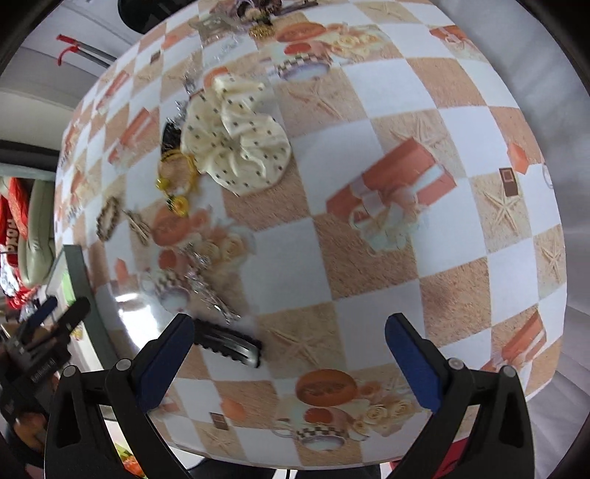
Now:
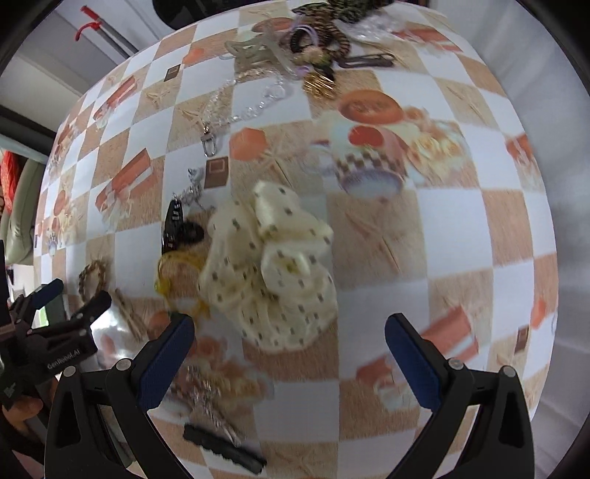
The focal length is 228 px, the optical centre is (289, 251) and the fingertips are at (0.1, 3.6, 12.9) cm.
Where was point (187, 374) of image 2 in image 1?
[183, 256]
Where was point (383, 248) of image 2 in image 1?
[322, 105]
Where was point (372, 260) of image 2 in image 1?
[315, 114]
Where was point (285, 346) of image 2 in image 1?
[254, 187]
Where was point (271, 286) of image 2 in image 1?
[230, 129]
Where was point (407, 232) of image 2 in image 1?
[340, 92]
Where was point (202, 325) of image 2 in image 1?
[192, 203]
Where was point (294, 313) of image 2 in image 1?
[254, 152]
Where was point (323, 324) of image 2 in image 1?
[282, 161]
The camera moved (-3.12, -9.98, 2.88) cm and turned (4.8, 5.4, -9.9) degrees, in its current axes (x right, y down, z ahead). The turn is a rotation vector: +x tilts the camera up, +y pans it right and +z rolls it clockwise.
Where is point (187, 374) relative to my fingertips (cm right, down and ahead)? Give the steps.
Match in image 1: (183, 256)
Lens distortion: too large to triangulate
Depth ≈ 15.5 cm
Right of the camera ≈ -8.5 cm
Down from the camera ≈ 10.2 cm
Offset = (right, down, depth) - fingertips = (-8.5, 10.2, 15.5) - (0.1, 3.6, 12.9) = (-8.6, 6.6, 2.6) cm
Would the fingertips close on that exact spot? no
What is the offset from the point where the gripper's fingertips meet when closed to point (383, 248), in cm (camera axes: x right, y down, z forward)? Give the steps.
Match in image 1: (322, 105)
Lens distortion: too large to triangulate
Depth ≈ 14.1 cm
Right of the camera ≈ 6.2 cm
Down from the camera ≈ -0.2 cm
Offset = (right, down, depth) - fingertips = (6.2, -0.2, 14.1) - (0.1, 3.6, 12.9) = (6.1, -3.8, 1.2) cm
Would the fingertips close on that exact spot? no
